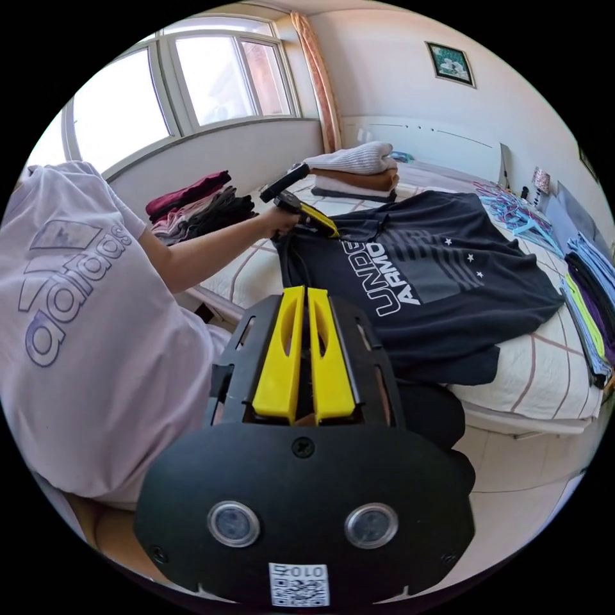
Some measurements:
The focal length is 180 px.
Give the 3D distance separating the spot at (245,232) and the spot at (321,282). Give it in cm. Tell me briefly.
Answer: That's roughly 19 centimeters.
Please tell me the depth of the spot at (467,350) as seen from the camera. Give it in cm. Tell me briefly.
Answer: The spot at (467,350) sits about 22 centimeters away.
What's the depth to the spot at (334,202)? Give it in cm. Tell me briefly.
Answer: Somewhere near 63 centimeters.
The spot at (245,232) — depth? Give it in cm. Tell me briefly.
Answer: The camera is 34 centimeters from the spot at (245,232).
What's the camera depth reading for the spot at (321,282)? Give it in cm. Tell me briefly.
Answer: Its depth is about 36 centimeters.
